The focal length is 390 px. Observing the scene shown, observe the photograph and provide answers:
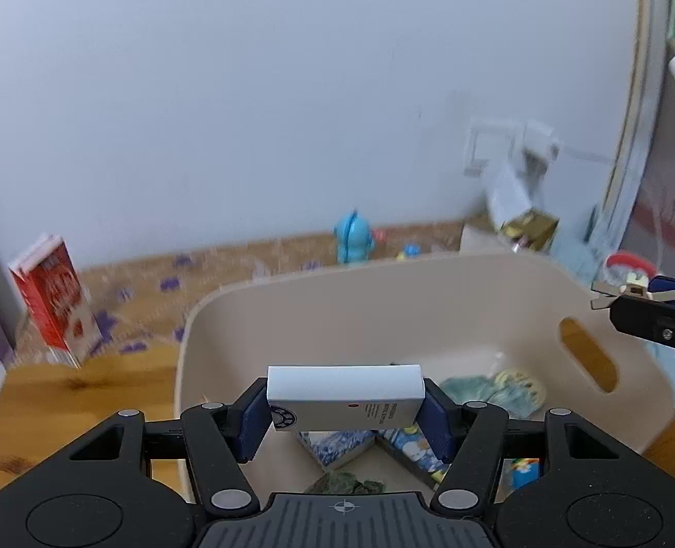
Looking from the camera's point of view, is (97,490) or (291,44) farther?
(291,44)

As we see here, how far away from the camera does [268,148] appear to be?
0.49 meters

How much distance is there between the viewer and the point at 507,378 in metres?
0.31

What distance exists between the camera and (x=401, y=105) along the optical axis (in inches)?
19.69

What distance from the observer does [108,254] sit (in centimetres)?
51.0

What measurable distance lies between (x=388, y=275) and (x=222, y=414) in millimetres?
202

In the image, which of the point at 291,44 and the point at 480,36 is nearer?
the point at 291,44

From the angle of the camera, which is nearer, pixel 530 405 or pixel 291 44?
pixel 530 405

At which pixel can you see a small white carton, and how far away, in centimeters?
(345,403), 12.7 centimeters

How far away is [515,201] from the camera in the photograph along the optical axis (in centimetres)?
50.4

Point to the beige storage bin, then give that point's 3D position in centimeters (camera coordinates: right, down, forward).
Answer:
[449,287], at (9.3, 1.1, 30.9)

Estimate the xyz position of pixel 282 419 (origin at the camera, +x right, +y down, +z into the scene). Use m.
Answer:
(-0.020, 0.052, 0.130)

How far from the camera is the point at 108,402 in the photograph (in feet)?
1.00

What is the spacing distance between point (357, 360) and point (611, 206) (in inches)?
28.13

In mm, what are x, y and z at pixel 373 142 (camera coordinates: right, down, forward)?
(51, -188, 523)

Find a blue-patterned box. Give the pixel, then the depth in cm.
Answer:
(333, 445), 25.8 cm

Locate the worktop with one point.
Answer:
(67,385)

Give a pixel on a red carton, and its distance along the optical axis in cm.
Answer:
(51,301), 29.4 cm

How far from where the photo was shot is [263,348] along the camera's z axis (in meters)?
0.29

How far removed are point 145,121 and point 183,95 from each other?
0.06 meters

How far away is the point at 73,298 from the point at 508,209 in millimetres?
540

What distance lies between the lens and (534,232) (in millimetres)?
461
